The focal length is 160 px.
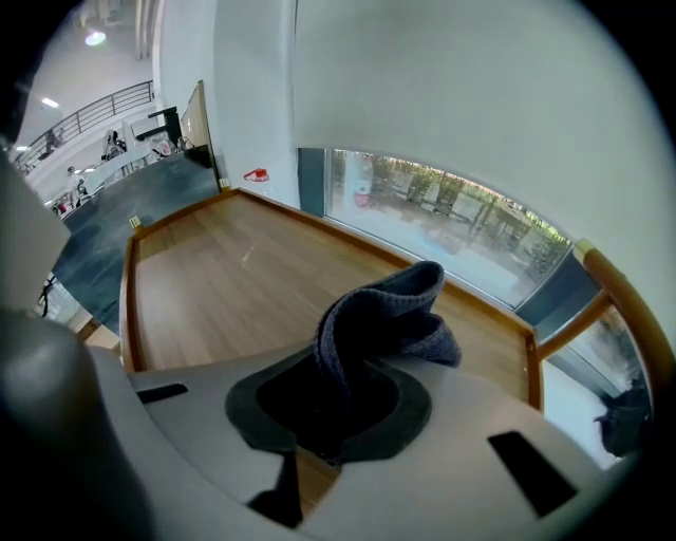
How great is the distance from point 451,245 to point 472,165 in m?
0.492

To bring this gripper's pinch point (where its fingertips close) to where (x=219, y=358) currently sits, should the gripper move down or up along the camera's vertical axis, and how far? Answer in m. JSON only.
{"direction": "down", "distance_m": 0.028}

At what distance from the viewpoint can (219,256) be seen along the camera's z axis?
0.660ft

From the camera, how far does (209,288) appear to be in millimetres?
160

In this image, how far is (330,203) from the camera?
73.1cm

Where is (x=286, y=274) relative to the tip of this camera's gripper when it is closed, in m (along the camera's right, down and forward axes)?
(-0.053, -0.044, 0.082)

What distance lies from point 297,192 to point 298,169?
0.092 meters

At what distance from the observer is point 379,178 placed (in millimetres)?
680

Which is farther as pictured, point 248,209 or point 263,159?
point 263,159

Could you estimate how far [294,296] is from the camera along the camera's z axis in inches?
6.54

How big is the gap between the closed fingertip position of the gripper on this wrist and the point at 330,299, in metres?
0.063

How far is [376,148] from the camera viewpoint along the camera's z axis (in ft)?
0.982

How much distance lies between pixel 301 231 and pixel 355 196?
25.98 inches

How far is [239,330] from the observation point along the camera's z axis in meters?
0.132

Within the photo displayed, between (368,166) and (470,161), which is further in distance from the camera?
(368,166)

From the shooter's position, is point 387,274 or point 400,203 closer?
point 387,274

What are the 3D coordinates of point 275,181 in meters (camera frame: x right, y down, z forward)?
(-0.209, -0.291, 0.489)

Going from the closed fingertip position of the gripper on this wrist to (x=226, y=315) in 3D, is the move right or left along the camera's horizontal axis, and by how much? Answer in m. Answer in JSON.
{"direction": "left", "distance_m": 0.105}

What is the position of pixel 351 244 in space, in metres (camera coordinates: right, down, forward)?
(0.022, -0.032, 0.231)

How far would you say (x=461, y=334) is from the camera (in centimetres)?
13.8

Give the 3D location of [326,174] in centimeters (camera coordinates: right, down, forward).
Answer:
(-4.0, -38.4, 61.6)

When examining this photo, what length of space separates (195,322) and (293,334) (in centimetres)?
10.7

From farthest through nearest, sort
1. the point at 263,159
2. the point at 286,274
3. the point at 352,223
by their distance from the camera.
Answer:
1. the point at 352,223
2. the point at 263,159
3. the point at 286,274

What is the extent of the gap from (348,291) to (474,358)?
0.509 ft

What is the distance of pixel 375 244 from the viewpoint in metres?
0.216

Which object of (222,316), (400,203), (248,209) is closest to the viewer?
(222,316)

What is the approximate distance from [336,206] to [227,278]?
698 millimetres
